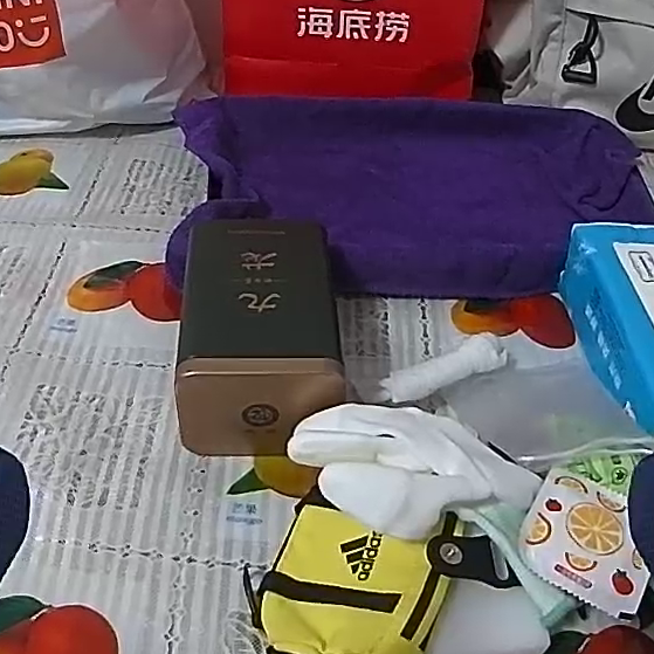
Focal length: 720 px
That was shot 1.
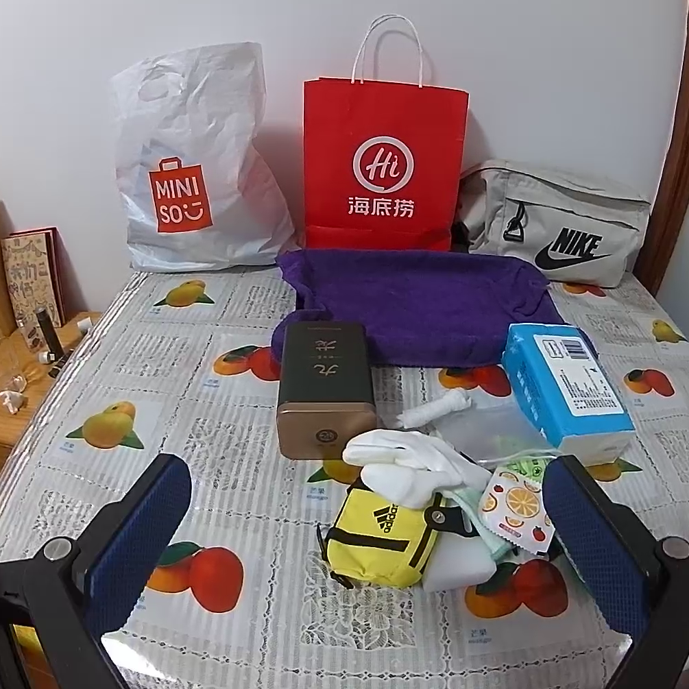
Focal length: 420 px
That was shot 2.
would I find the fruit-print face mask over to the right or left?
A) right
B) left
A) right
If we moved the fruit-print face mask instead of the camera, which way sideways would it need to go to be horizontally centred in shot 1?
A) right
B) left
B) left
